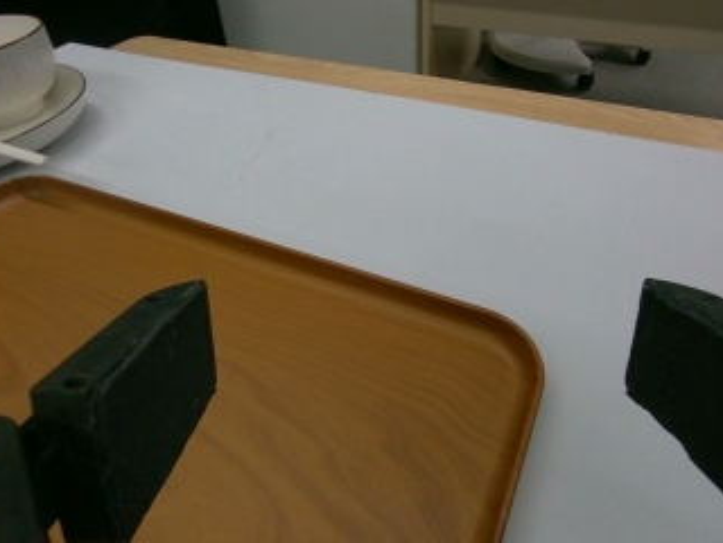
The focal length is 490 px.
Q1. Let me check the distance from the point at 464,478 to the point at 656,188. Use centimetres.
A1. I'd say 23.7cm.

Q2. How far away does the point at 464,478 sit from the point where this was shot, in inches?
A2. 7.5in, roughly.

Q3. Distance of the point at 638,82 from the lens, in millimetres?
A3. The point at 638,82 sits about 1612mm away.

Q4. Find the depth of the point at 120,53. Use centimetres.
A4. Roughly 55.3cm from the viewpoint.

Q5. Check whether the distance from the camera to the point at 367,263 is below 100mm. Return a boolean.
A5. False

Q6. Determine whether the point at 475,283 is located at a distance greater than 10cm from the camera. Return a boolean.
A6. True

